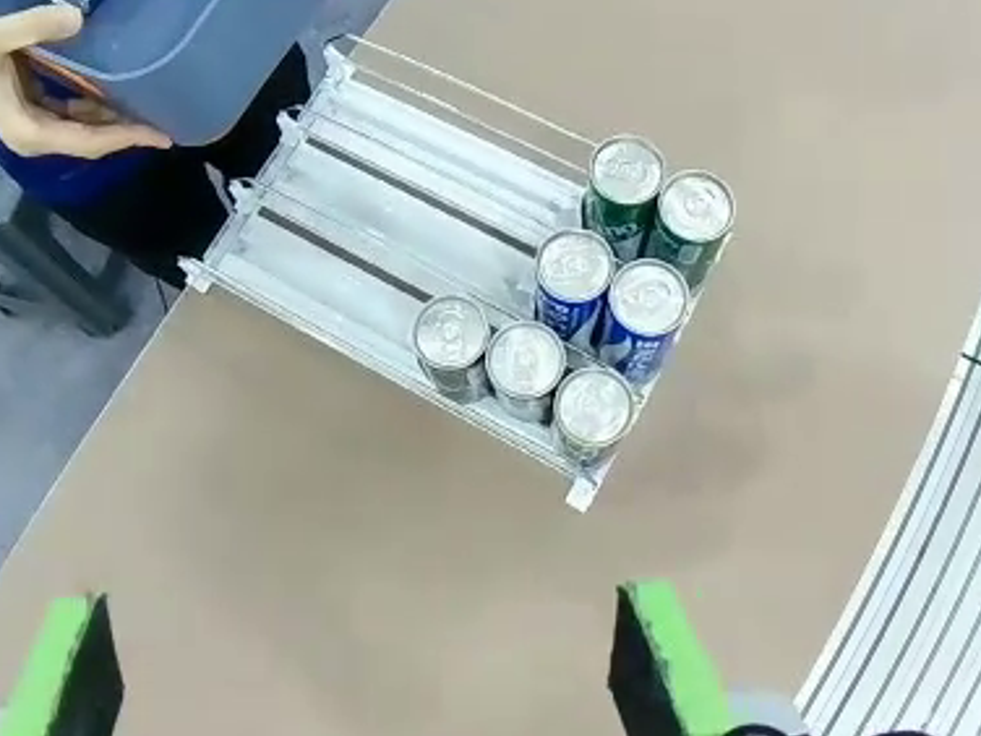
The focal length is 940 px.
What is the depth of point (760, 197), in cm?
73.4
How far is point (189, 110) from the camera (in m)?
0.53
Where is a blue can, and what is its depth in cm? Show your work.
Pixel: (575, 259)
Opposite edges: (537, 274), (604, 295)
Size in pixels = √((604 − 537)² + (295 − 274)²) = 70 px
Actual size ≈ 4.5 cm
Depth = focal length × actual size ÷ size in pixels = 940 × 4.5 ÷ 70 = 60.4 cm
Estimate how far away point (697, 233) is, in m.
0.59
